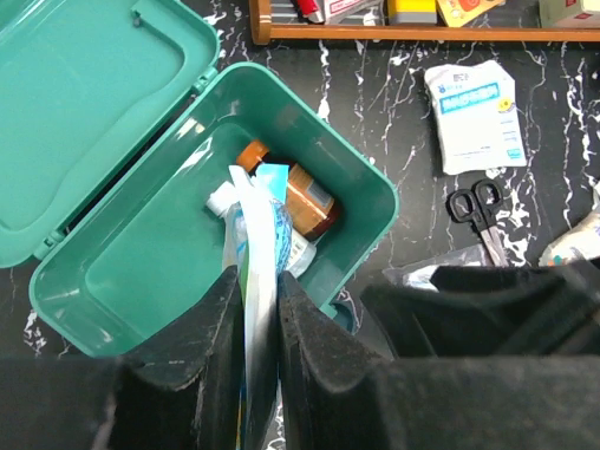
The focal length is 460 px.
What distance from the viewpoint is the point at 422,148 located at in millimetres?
475

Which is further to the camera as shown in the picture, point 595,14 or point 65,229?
point 595,14

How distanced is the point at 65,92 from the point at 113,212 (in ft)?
0.31

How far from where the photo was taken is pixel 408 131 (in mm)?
472

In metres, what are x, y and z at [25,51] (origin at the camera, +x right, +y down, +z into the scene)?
(-0.203, -0.129, 0.323)

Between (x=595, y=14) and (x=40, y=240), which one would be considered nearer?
(x=40, y=240)

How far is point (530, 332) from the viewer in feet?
0.62

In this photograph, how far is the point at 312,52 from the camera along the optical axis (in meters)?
0.45

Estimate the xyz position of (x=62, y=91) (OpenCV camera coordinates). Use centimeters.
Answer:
(-17.5, -9.8, 32.5)

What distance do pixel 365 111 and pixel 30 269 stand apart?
1.121 feet

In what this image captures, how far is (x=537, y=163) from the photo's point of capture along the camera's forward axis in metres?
0.51

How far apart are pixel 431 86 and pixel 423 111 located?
2.6 centimetres

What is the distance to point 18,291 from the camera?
1.230ft

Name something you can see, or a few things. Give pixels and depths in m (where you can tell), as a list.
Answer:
- white sachet (475,119): 0.473 m
- flat blue-and-white packet (252,219)

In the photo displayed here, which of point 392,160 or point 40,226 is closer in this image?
point 40,226

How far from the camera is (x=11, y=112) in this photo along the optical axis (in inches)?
12.49

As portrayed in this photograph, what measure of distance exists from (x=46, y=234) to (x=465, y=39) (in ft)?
1.38

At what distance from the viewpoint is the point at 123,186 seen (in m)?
0.30
